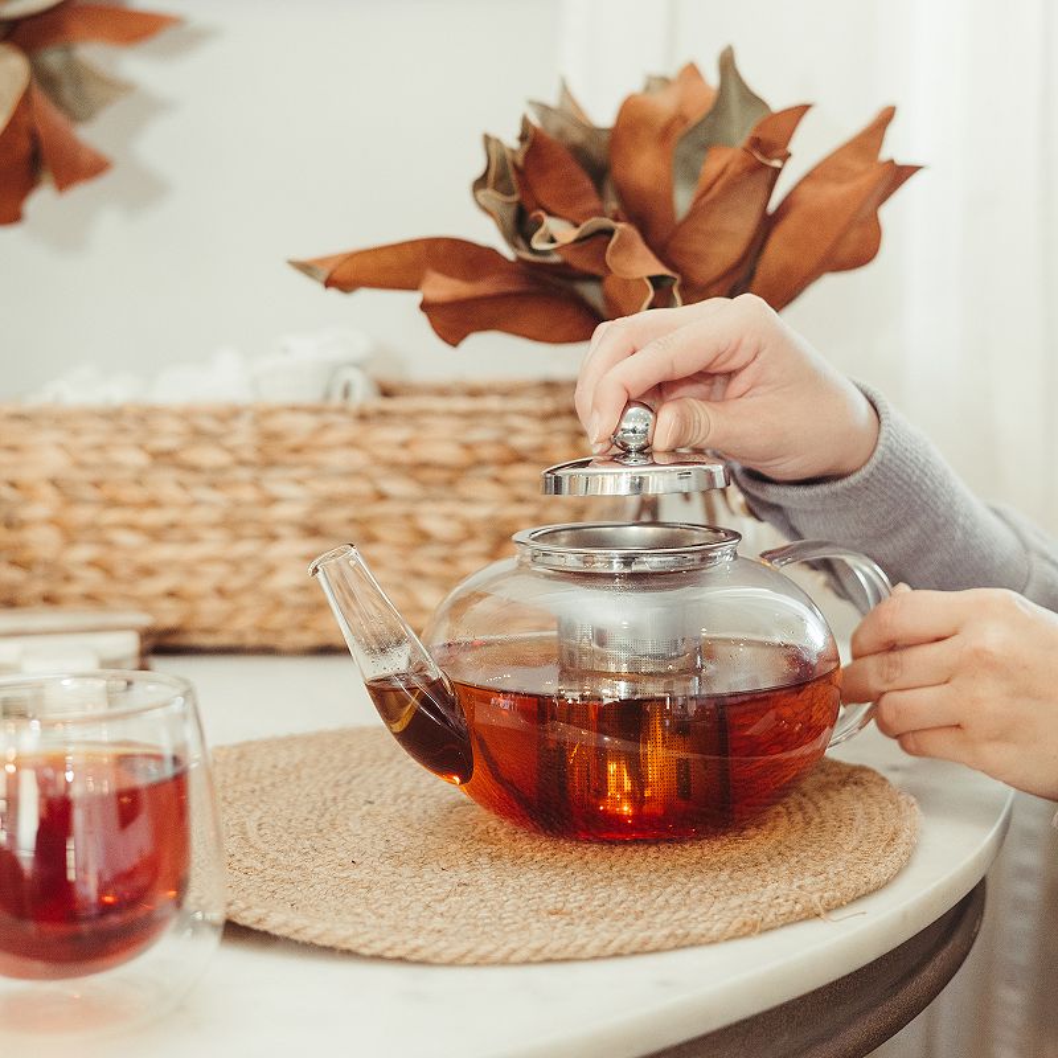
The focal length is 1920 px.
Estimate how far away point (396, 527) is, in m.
1.11
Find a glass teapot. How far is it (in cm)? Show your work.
Location: (612, 665)
Edge pixels: (359, 665), (839, 665)
Size in pixels = 839 - 359 = 480 px
Physical size ~ 17.2 cm
Distance from the camera = focal length * physical size / size in pixels = 1920 * 17.2 / 480 = 68.8 cm
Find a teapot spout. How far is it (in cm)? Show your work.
Location: (396, 668)
Edge pixels: (327, 552), (464, 782)
Size in pixels = sqrt((464 - 327)**2 + (782 - 552)**2) = 268 px
Physical size ~ 9.8 cm
Distance from the camera = focal length * physical size / size in pixels = 1920 * 9.8 / 268 = 70.2 cm
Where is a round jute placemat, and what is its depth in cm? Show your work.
Location: (516, 881)
Edge pixels: (230, 849), (897, 870)
Size in pixels = sqrt((897 - 230)**2 + (870 - 849)**2) = 667 px
Physical size ~ 23.2 cm
Distance from the camera = focal length * physical size / size in pixels = 1920 * 23.2 / 667 = 66.8 cm
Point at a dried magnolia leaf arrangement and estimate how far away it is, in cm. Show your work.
Location: (640, 217)
Edge pixels: (302, 270), (915, 169)
Size in pixels = sqrt((915 - 302)**2 + (270 - 169)**2) = 621 px
Physical size ~ 32.5 cm
Distance from the camera = focal length * physical size / size in pixels = 1920 * 32.5 / 621 = 100.5 cm
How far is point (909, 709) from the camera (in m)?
0.77
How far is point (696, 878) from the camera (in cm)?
65.5
